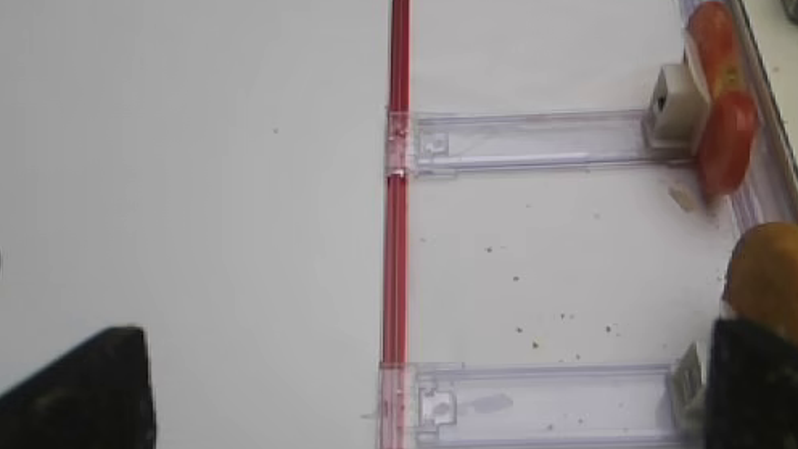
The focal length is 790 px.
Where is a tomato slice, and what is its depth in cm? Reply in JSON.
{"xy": [724, 148], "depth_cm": 34.4}
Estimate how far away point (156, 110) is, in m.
0.435
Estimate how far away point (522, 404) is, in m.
0.332
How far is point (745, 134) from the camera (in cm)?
33.5
